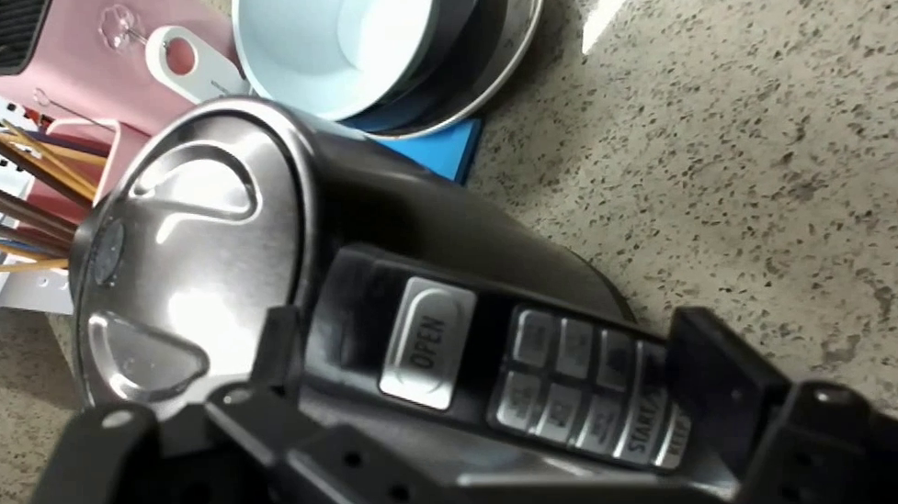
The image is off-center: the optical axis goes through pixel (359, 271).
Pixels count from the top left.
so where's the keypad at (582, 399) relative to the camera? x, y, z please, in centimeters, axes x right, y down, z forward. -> (5.4, 3.2, 16.5)
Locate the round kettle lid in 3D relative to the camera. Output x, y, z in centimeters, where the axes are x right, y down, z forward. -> (-5.0, -0.5, 19.8)
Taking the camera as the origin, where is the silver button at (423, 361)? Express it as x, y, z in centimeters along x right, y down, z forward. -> (1.5, 2.2, 16.4)
